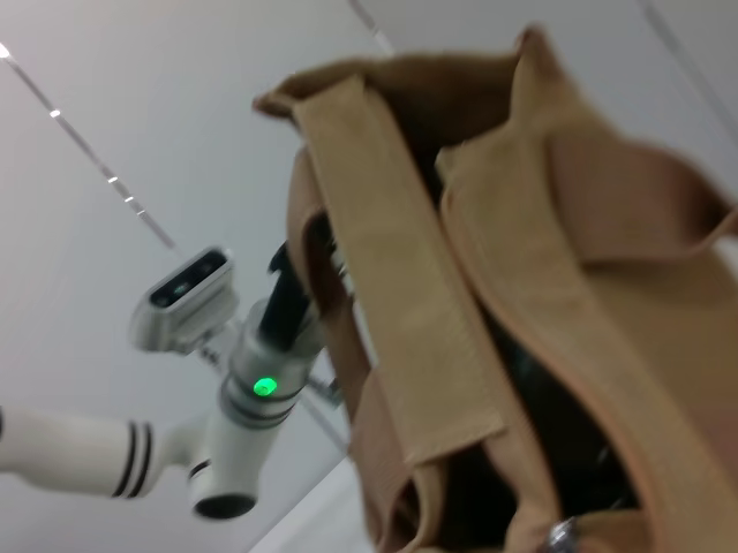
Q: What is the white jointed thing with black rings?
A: It is a robot arm.
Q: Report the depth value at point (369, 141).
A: Point (369, 141) sits about 12.4 inches away.
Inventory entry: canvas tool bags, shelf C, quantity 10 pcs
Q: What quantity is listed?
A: 10 pcs
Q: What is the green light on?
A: The green light is on the white robot arm.
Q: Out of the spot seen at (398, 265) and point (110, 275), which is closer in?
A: The spot seen at (398, 265) is closest.
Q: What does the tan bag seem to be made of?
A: Fabric, possibly canvas
